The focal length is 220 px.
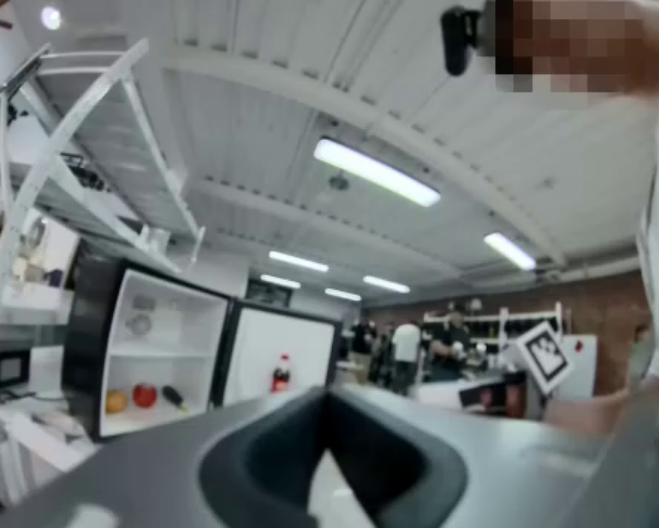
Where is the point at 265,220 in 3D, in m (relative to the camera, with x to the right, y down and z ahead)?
(-1.101, -0.753, 3.752)

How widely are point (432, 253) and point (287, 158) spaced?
118.04 inches

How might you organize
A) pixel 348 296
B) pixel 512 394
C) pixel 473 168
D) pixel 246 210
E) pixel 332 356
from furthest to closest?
pixel 348 296
pixel 246 210
pixel 473 168
pixel 332 356
pixel 512 394

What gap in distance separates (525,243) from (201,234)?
173.99 inches

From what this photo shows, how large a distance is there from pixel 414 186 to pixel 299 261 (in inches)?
119.51

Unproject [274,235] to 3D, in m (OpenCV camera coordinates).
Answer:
(-1.081, -0.563, 4.315)

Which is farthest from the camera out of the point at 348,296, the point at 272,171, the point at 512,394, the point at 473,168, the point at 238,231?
the point at 348,296

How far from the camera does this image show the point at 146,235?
1975mm

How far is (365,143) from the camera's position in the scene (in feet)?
6.426

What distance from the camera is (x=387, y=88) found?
139.9cm

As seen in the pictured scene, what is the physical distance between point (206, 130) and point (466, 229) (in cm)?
354.6

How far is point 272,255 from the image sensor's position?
4483mm

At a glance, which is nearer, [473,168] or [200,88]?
[200,88]

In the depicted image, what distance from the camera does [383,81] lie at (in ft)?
4.427

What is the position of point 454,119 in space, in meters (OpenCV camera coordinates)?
(1.002, -1.162, 1.505)

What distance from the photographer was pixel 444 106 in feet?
4.653

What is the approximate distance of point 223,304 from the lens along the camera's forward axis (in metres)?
0.745

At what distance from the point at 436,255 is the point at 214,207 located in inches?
160.00

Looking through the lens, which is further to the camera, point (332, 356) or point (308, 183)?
point (308, 183)

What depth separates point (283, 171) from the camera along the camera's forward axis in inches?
100.99

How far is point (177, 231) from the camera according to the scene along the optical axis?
196.5 cm

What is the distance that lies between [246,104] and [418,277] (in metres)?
4.515

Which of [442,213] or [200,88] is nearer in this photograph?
[200,88]
